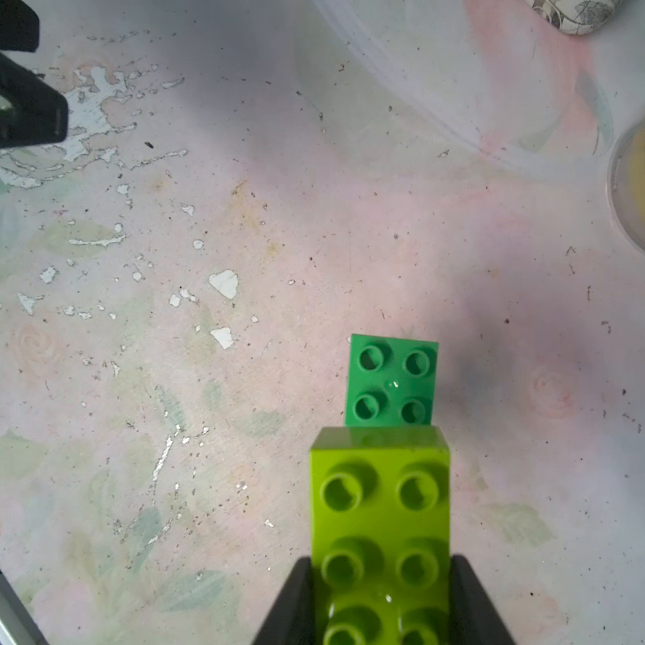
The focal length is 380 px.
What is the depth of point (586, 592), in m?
0.280
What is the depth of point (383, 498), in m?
0.084
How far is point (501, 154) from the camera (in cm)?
27.6
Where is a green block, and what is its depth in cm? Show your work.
Position in the image: (380, 472)
Opposite edges: (312, 554), (449, 553)
Span in the image = sqrt((449 - 312)**2 + (554 - 553)**2) = 137 px
Real span ~ 3.0 cm
Depth = focal length * real span / span in the image = 380 * 3.0 / 137 = 8.3 cm
